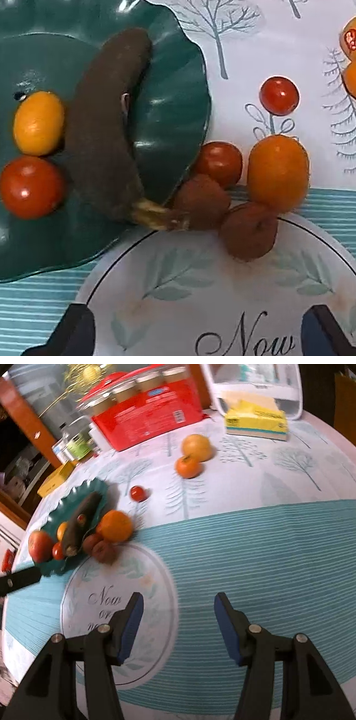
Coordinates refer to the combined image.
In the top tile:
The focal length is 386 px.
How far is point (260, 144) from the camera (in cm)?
21.6
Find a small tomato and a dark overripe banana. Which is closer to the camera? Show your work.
Small tomato: pixel (279, 95), depth ~ 25.3 cm
Dark overripe banana: pixel (105, 122), depth ~ 19.9 cm
Comparison: 19.9 < 25.3
Closer: dark overripe banana
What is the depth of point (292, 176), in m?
0.207
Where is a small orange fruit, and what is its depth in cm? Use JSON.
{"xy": [38, 123], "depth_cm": 19.5}
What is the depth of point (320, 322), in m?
0.108
